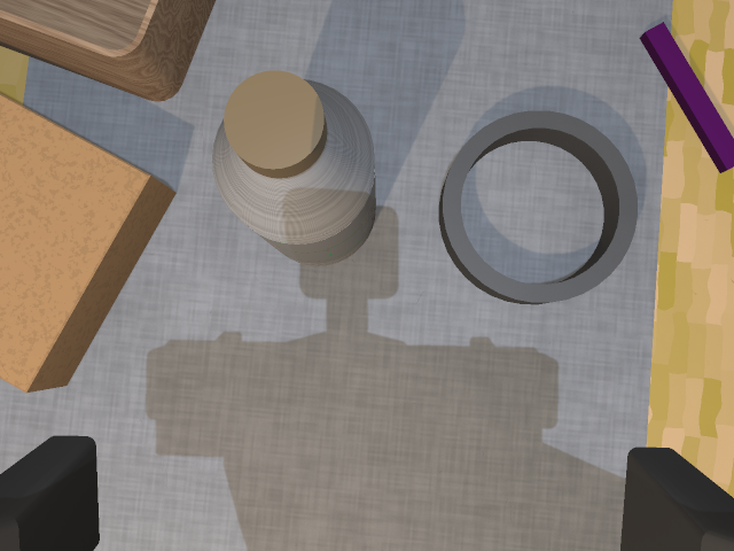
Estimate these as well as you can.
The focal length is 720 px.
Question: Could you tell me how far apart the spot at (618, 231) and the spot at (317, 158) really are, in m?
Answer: 0.18 m

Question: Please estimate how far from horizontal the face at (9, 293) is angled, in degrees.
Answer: 0°

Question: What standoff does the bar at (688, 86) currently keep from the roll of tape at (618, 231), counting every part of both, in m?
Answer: 0.05 m

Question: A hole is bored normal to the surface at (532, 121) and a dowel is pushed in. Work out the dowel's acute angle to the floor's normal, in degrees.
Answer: 0°

